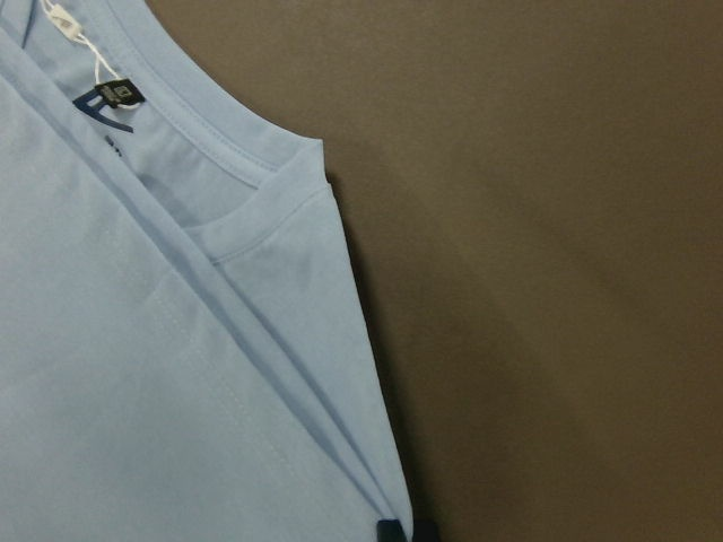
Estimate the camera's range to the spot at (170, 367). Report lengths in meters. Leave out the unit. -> 0.204
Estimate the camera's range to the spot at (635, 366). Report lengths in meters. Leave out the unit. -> 0.173
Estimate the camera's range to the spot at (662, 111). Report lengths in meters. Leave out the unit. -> 0.181
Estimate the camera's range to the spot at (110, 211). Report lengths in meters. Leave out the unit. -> 0.220
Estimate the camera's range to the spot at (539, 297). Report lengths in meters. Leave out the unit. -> 0.182
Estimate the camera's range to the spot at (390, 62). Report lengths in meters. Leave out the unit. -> 0.203
